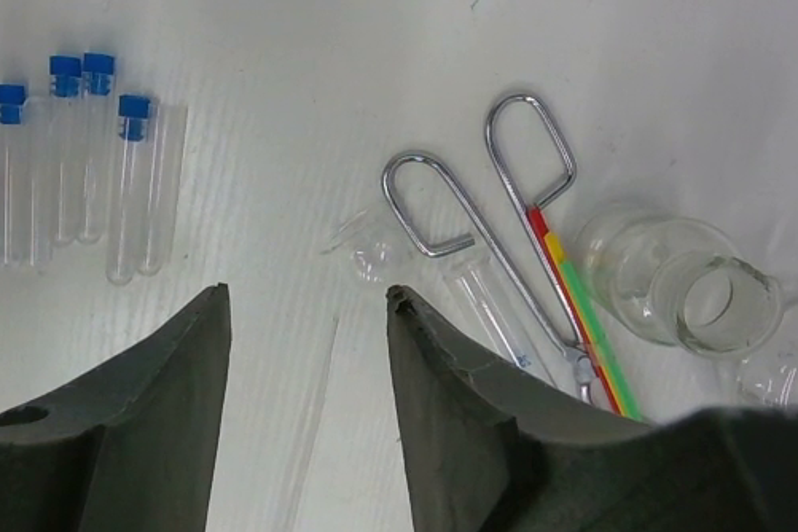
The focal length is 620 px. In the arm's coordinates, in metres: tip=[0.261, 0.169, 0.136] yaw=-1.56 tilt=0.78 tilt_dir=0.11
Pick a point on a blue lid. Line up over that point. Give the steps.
Blue lid: pixel (94, 62)
Spot straight below the gripper: (337, 233)
Error right in the picture ≈ -0.103 m
Error up in the picture ≈ 0.073 m
Picture right, in the arm's axes = (cos(yaw), sin(yaw)) = (cos(-1.56), sin(-1.56)) = (0.011, -1.000)
Picture up, in the arm's axes = (-sin(yaw), cos(yaw)) = (1.000, 0.011)
Move = error right × picture right + error up × picture up = -0.103 × (0.011, -1.000) + 0.073 × (1.000, 0.011) = (0.072, 0.104) m
Target = tip + move = (0.261, 0.169) + (0.072, 0.104) = (0.333, 0.273) m
Distance to move = √(0.072² + 0.104²) = 0.126 m
Already lined up (within 0.02 m)? 0.126 ≥ 0.02, so no
